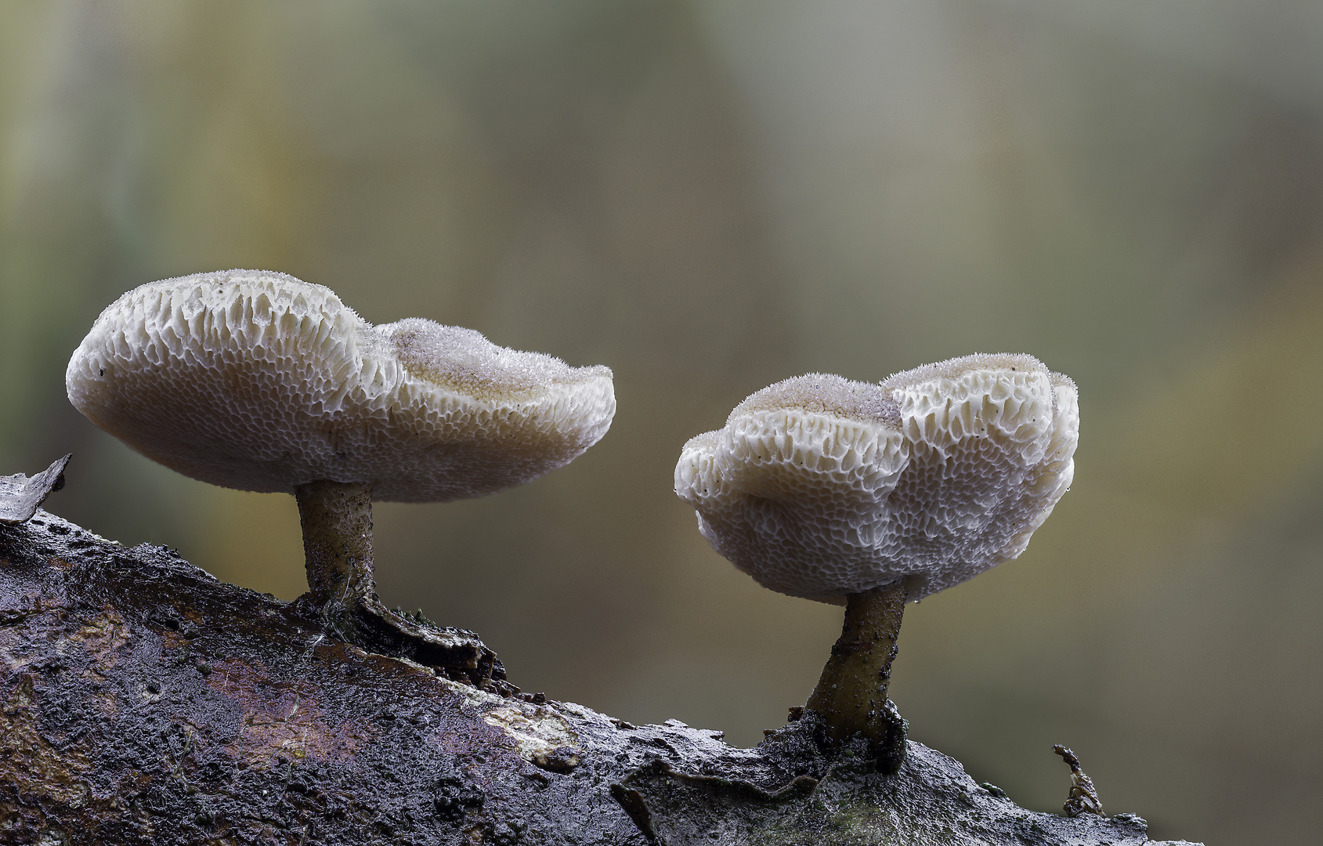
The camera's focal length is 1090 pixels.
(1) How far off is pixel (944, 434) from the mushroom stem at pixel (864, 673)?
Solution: 0.014 metres.
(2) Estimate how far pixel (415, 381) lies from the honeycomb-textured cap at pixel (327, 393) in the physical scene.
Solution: 0.004 metres.
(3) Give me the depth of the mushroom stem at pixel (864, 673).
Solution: 0.053 metres.
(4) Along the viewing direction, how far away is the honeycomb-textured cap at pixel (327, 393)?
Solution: 0.048 metres.
